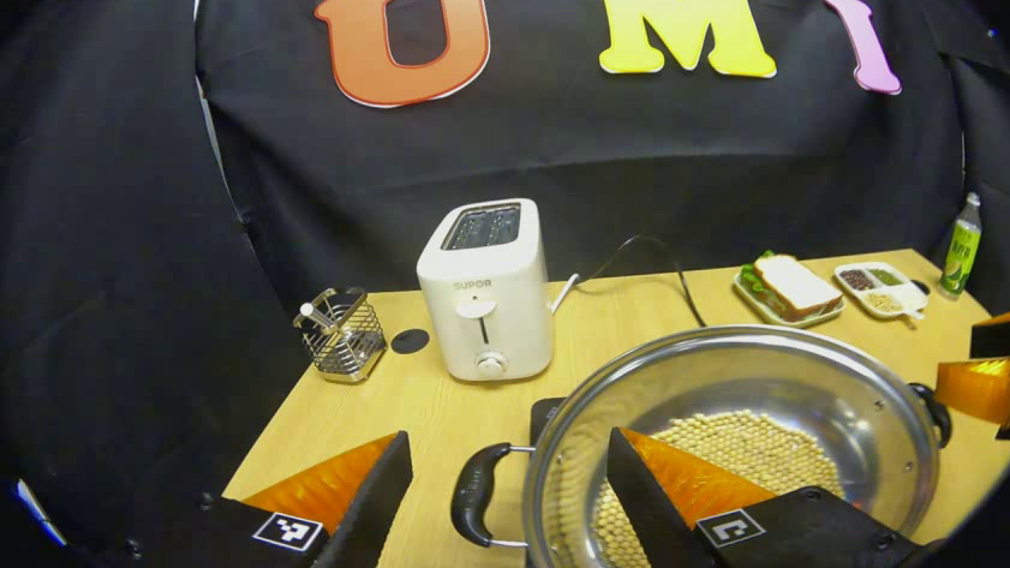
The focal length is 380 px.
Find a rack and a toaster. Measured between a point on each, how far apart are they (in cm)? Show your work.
Rack: pixel (342, 334), depth ≈ 36.7 cm
Toaster: pixel (485, 291), depth ≈ 32.4 cm
Offset across the image ≈ 16.4 cm
Depth offset = 36.7 - 32.4 = 4.3 cm
Straight-line distance = √(offset across the image² + depth offset²) = √(16.4² + 4.3²) = 17.0 cm
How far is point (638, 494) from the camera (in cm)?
10.1
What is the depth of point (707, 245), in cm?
59.5
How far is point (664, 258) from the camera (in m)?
0.610
